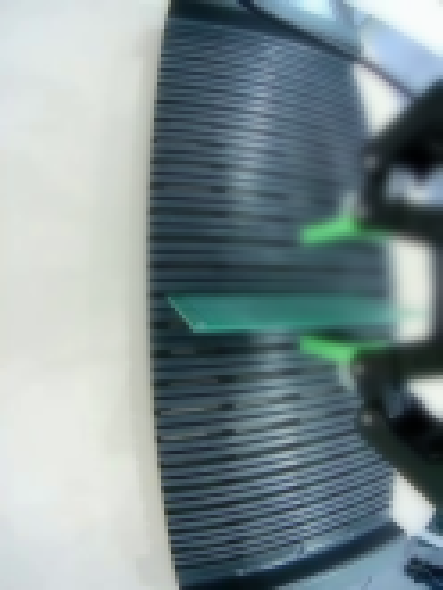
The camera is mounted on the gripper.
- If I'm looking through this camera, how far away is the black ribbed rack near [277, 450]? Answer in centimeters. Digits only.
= 18.8
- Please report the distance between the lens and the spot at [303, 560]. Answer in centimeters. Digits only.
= 17.6
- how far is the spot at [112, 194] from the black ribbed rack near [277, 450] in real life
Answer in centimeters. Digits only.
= 19.1
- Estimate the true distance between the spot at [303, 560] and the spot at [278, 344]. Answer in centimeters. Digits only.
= 16.2
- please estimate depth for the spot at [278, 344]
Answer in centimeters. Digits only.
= 19.8
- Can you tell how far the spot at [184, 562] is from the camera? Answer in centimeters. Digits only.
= 15.9
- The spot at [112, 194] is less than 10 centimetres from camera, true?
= No.
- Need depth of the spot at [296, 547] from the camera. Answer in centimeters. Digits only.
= 18.2
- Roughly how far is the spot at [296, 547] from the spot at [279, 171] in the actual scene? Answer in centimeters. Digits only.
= 26.2
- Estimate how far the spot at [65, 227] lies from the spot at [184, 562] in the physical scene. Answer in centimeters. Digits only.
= 22.5
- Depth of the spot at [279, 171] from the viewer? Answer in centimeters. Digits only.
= 20.8
